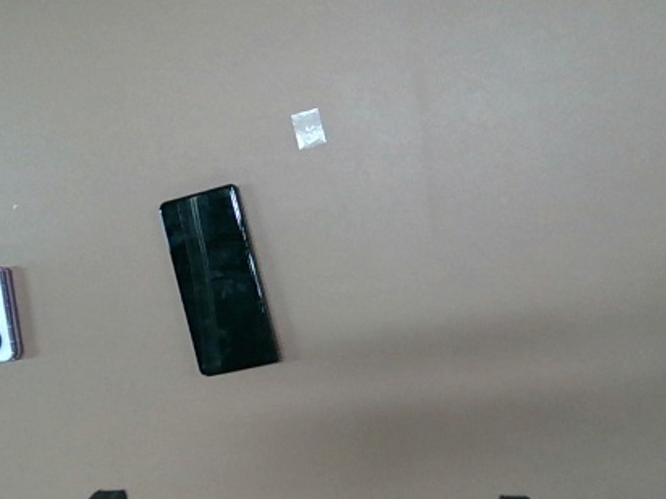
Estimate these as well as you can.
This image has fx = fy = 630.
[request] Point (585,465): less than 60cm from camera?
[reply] Yes
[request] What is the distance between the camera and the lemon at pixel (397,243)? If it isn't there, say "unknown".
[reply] unknown
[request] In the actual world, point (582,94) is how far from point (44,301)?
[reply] 49.7cm
